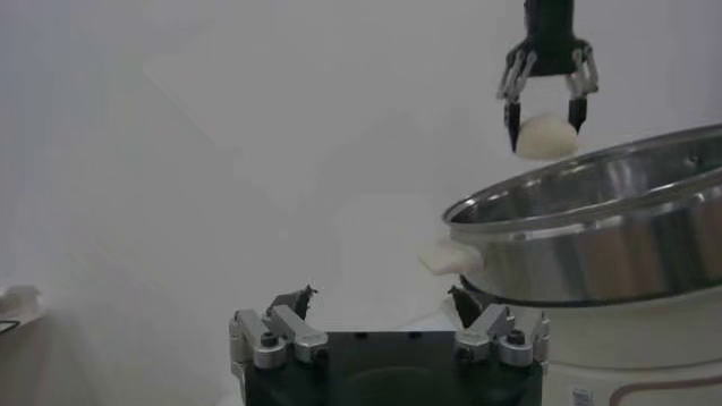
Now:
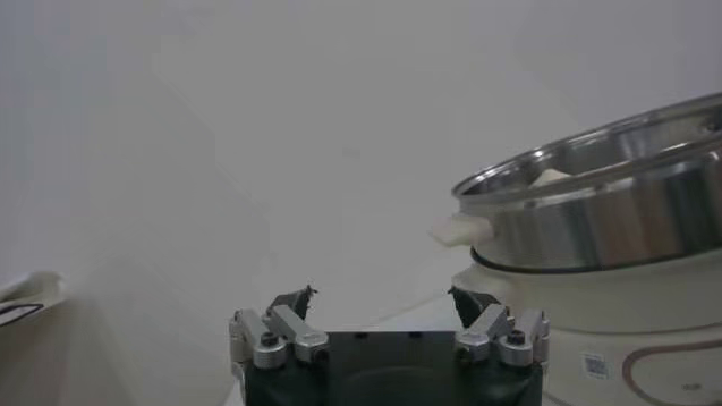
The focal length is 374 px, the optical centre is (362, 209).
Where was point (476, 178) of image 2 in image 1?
[466, 202]
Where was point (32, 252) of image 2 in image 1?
[10, 265]
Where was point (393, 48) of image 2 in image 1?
[386, 67]
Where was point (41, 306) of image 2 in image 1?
[17, 323]
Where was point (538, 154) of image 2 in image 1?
[528, 179]
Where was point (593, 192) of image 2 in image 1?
[582, 228]
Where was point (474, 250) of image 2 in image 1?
[464, 277]
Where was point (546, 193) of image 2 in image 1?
[536, 226]
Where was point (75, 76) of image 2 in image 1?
[63, 87]
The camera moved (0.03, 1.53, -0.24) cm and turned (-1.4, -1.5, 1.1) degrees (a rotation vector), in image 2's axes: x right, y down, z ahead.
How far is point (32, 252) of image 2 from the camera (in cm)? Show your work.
In image 1: (10, 265)
Lens distortion: small
Without the rotation = (10, 265) rotated by (1.4, 1.5, -1.1) degrees = (30, 261)
Disparity in y = 261 - 252 = 9 px, too small to triangulate
Depth by eye ≈ 59.4 cm
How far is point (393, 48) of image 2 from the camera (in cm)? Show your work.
In image 1: (386, 67)
Lens distortion: small
Without the rotation = (386, 67) rotated by (1.4, 1.5, -1.1) degrees = (393, 56)
Disparity in y = 56 - 48 = 8 px, too small to triangulate
Depth by eye ≈ 63.9 cm
